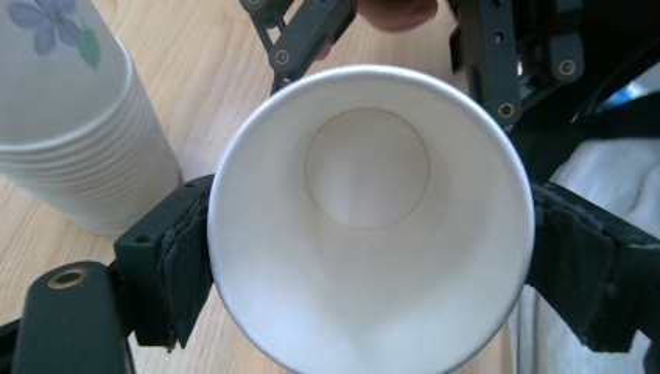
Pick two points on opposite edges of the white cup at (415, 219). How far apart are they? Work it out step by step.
Real span ~ 6.9 cm
Edges: (209, 219), (533, 219)
Span in pixels = 533 - 209 = 324 px
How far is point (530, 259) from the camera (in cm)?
7.1
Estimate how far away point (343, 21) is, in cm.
12.2
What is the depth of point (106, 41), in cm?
13.2
